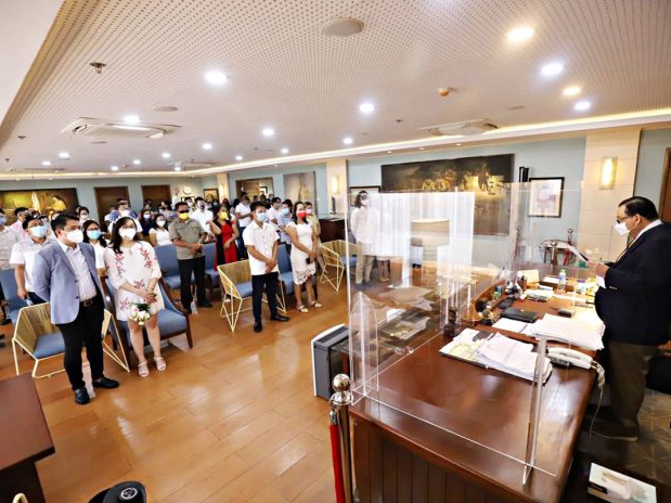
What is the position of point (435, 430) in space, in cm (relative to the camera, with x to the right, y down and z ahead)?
(39, 70, 131)

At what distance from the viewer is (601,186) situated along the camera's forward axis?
541 centimetres

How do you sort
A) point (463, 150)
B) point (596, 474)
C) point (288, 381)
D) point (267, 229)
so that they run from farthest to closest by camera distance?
point (463, 150) > point (267, 229) > point (288, 381) > point (596, 474)

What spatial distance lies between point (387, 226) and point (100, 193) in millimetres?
14270

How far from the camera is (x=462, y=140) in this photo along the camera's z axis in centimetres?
615

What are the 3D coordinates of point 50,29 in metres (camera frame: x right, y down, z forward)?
(-1.54, -1.20, 1.82)

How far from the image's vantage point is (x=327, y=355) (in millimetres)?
2616

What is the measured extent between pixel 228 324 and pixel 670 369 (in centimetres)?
424

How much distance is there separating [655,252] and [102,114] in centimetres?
492

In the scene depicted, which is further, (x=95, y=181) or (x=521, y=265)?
(x=95, y=181)

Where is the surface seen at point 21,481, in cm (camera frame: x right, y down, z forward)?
(-148, 109, 159)

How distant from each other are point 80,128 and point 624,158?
7.57 metres

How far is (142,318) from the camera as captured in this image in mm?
3070

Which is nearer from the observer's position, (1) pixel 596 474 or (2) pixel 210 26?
(1) pixel 596 474

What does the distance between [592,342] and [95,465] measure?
3.15 meters

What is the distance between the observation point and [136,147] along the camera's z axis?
6.23 m

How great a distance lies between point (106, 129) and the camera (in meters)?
3.97

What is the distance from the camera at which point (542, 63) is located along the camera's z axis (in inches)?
100

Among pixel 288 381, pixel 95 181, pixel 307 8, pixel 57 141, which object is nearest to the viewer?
pixel 307 8

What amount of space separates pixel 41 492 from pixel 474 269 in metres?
2.95

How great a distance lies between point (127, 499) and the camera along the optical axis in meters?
1.22

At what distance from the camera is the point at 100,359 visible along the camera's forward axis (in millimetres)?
3083

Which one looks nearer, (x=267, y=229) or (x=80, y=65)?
(x=80, y=65)
